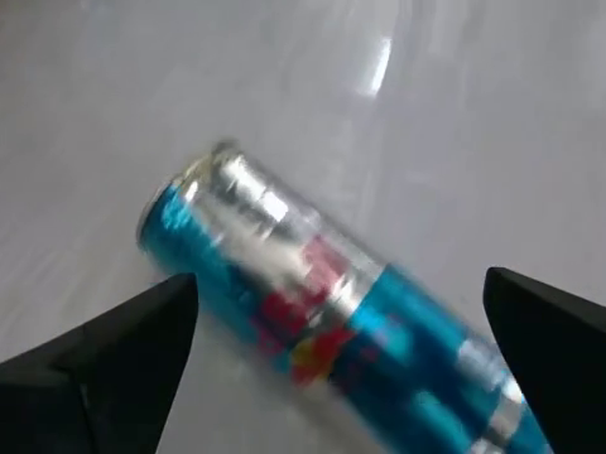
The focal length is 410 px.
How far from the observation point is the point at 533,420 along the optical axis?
0.364ft

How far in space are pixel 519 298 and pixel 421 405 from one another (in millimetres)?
44

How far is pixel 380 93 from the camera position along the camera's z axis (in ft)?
0.755

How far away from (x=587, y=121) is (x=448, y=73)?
0.091 metres

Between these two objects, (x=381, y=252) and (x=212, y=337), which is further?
(x=381, y=252)

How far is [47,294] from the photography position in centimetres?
15.7

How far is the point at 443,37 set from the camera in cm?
25.9

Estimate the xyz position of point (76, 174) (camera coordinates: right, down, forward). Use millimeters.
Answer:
(-101, -23, 180)

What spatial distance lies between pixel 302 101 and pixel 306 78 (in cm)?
1.7

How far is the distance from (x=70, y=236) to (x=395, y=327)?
13.5cm

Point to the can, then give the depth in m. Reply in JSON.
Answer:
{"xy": [325, 314], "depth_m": 0.122}

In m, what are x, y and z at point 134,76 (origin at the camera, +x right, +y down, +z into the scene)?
(-0.086, -0.077, 0.207)

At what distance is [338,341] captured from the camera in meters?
0.120

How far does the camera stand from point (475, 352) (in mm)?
122

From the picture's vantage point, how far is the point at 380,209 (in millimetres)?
198

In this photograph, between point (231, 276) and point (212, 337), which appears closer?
point (231, 276)

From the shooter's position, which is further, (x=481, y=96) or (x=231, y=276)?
(x=481, y=96)

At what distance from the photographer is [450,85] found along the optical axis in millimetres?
242
